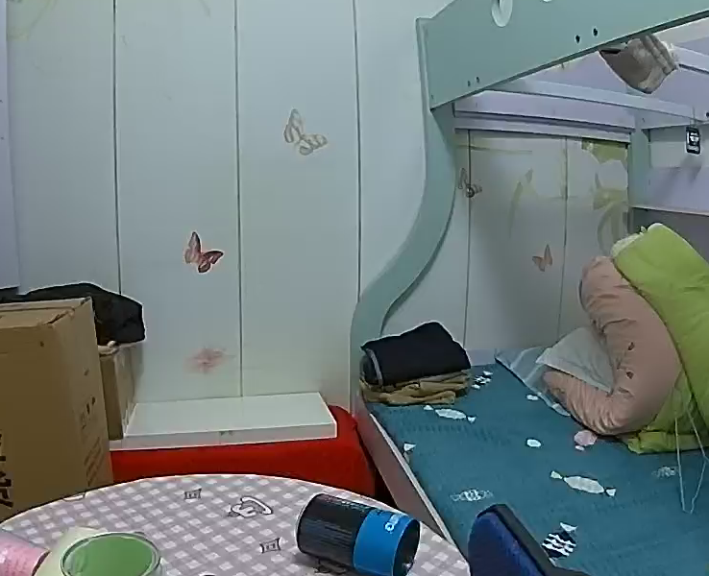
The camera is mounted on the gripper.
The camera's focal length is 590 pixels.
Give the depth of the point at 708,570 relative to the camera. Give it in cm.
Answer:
roughly 89.1 cm
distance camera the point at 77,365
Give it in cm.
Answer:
roughly 123.8 cm
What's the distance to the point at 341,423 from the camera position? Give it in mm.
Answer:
roughly 1853 mm
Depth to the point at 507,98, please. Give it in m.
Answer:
roughly 1.982 m
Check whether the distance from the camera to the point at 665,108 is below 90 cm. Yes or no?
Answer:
no
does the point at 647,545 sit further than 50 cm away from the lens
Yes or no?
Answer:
yes
